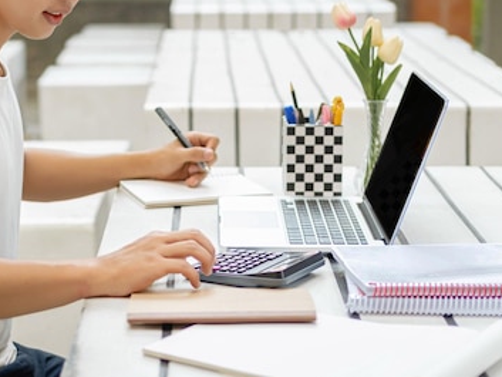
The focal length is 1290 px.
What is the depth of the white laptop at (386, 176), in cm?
207.6
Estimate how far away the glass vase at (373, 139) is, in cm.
233.0
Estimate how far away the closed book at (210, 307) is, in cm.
162.8
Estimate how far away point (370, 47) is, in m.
2.342
